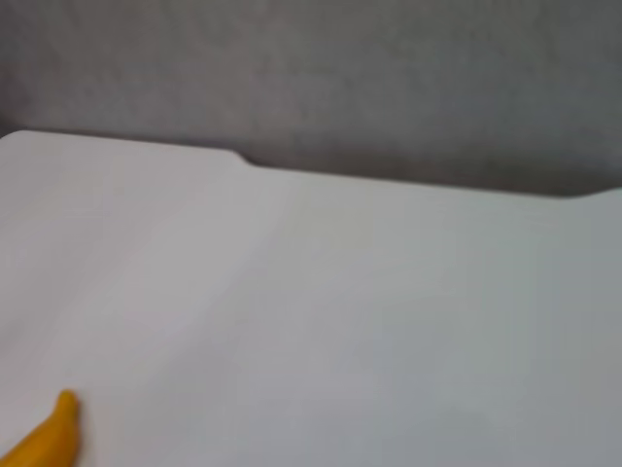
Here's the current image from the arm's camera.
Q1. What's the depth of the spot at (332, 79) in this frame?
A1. 55 centimetres

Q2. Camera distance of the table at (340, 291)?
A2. 47 centimetres

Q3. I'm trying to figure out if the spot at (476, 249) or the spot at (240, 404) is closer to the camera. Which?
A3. the spot at (240, 404)

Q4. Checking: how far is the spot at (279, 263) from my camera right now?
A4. 51 centimetres

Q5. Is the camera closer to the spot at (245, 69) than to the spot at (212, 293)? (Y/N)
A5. N

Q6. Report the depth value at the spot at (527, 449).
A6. 34 centimetres

